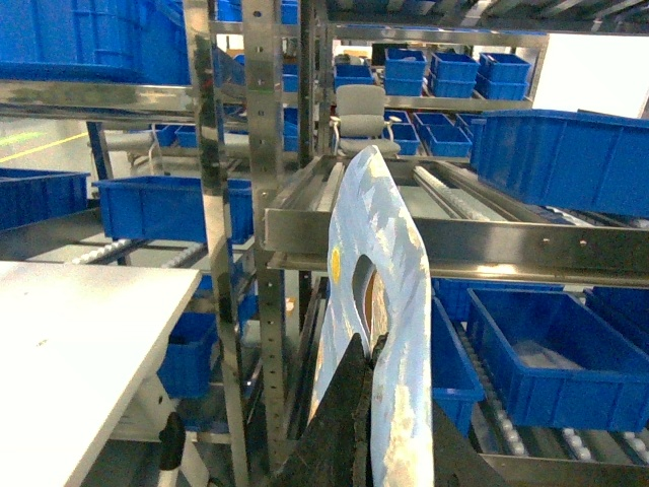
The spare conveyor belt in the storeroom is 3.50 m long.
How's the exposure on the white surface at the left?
Very bright, close to blown out.

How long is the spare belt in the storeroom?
The spare belt is 3.50 m long.

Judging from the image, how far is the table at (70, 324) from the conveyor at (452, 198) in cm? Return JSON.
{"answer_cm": 81.4}

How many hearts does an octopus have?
An octopus has three hearts.

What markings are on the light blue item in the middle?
It has small scattered yellow and white printed shapes on a pale blue background.

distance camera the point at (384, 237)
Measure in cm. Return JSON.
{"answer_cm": 9.3}

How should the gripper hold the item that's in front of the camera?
Squeeze it gently and move slowly, since it looks thin and flexible and could crumple or slip.

